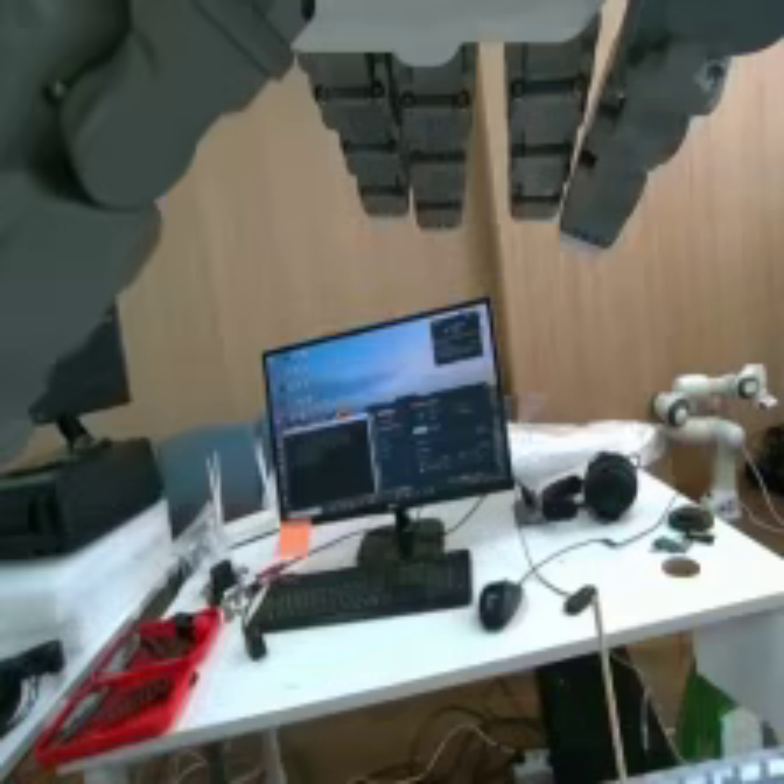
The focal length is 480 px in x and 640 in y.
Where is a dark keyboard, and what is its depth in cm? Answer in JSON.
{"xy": [446, 582], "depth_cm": 91.8}
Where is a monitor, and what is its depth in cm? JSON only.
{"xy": [407, 411], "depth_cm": 108.6}
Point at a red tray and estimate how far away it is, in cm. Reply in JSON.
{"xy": [141, 684], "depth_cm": 82.9}
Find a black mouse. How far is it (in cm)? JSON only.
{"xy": [498, 603], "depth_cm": 79.6}
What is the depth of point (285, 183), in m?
2.815
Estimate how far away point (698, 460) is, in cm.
270.2
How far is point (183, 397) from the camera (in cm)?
289.6
